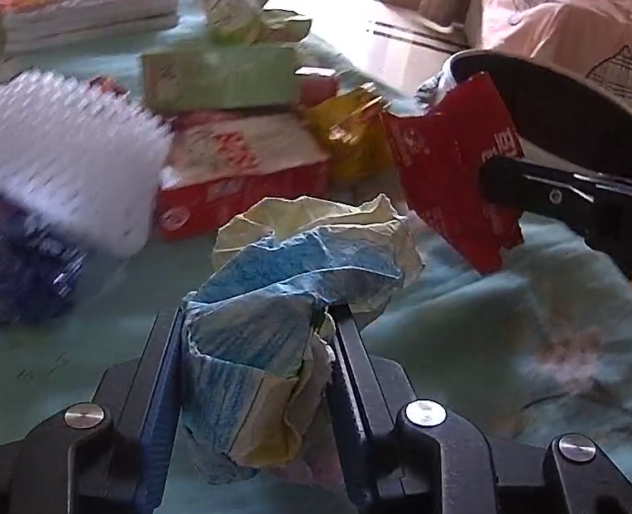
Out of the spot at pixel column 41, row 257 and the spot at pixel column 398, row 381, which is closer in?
the spot at pixel column 398, row 381
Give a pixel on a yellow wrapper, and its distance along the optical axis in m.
column 351, row 128, 0.256 m
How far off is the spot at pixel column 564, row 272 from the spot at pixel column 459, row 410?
0.101 m
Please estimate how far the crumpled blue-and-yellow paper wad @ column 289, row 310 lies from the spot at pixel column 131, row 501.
0.050 m
